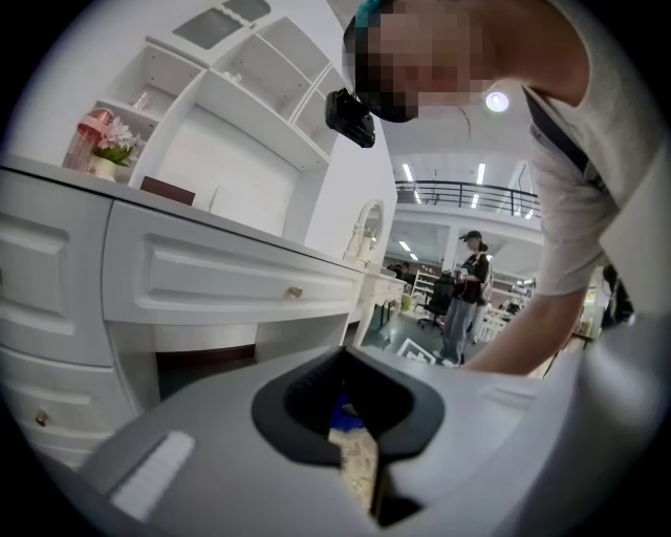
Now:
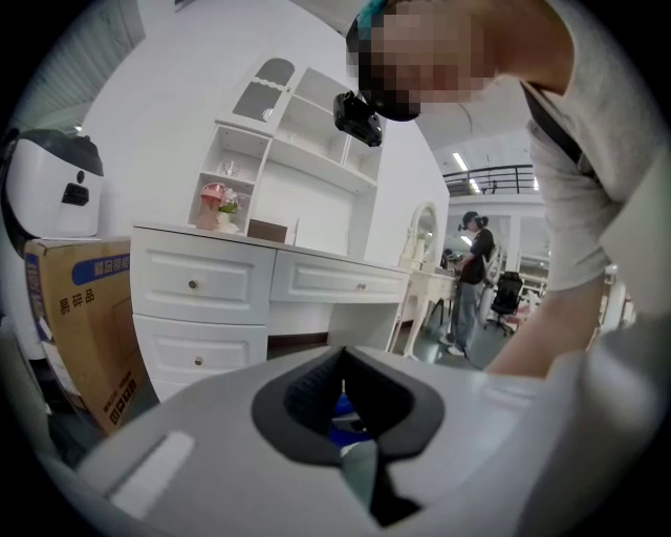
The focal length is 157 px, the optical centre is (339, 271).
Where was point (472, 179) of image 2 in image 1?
[417, 190]
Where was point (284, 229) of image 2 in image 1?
[191, 195]
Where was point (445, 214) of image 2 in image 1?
[391, 216]
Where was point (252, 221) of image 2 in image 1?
[146, 180]
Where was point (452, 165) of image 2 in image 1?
[399, 174]
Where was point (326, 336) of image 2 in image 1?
[253, 349]
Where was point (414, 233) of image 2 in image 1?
[361, 230]
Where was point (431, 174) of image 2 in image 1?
[383, 174]
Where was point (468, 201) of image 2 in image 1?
[411, 209]
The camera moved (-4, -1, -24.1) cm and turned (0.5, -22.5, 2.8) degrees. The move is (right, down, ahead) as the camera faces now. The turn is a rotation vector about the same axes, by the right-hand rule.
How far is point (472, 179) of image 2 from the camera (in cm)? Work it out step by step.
In image 1: (417, 190)
Lens distortion: too large to triangulate
Depth by eye ≈ 330.1 cm
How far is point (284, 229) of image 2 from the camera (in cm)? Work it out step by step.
In image 1: (191, 195)
Lens distortion: too large to triangulate
Depth by eye ≈ 82.6 cm
